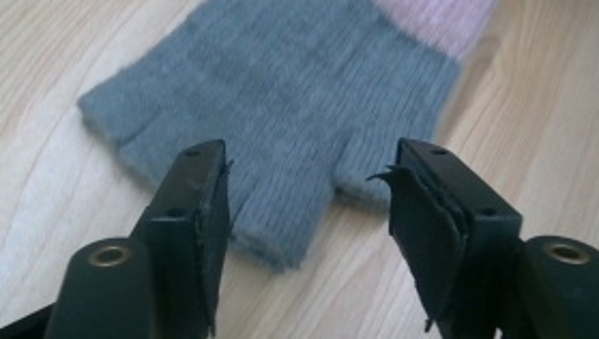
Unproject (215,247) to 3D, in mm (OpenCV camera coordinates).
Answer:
(-16, 15, 90)

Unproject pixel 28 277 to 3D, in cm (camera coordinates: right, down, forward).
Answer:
(-8.9, 3.6, 14.8)

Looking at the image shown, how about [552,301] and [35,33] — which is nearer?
[552,301]

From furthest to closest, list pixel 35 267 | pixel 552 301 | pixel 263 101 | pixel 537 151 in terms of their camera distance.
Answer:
pixel 537 151 > pixel 263 101 > pixel 35 267 > pixel 552 301

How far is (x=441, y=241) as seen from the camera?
0.287 ft

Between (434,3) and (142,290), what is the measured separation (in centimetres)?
15.5

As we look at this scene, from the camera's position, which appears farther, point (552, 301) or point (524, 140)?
point (524, 140)

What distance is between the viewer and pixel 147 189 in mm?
165

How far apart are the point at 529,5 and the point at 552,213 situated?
4.17 inches

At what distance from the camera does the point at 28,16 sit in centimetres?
18.5

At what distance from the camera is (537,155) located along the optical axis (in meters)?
0.199

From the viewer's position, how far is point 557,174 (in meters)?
0.197

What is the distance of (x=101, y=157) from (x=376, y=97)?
105 mm

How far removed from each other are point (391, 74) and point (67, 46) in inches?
5.04

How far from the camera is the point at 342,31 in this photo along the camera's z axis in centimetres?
18.0

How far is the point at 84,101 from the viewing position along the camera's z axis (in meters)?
0.167

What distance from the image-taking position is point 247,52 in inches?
7.21

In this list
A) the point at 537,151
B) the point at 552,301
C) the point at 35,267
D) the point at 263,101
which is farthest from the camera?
the point at 537,151

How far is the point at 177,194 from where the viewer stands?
8.4 cm

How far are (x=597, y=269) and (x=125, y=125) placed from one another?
146 millimetres

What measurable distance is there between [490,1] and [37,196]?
0.181 meters

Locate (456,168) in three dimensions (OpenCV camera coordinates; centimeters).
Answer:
(3.2, 0.0, 9.6)

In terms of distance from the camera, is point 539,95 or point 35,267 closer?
point 35,267
